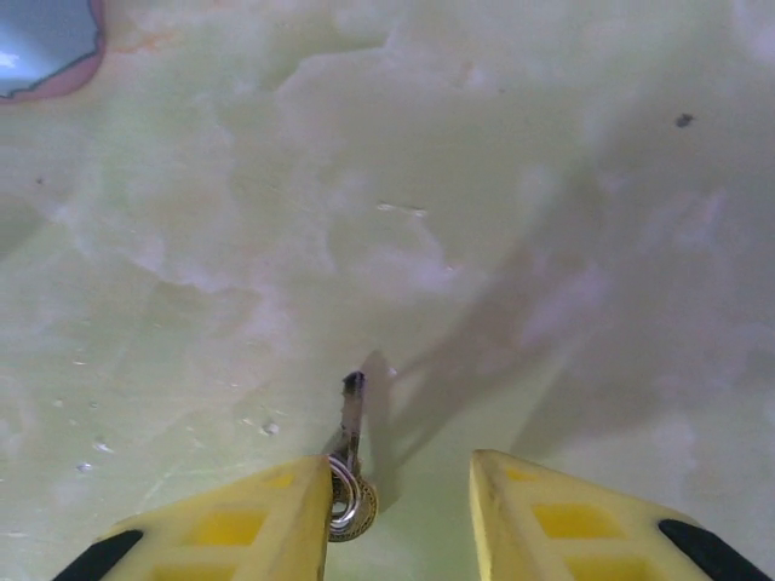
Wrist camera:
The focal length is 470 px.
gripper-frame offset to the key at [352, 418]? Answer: 0.010 metres to the left / 0.005 metres up / 0.011 metres forward
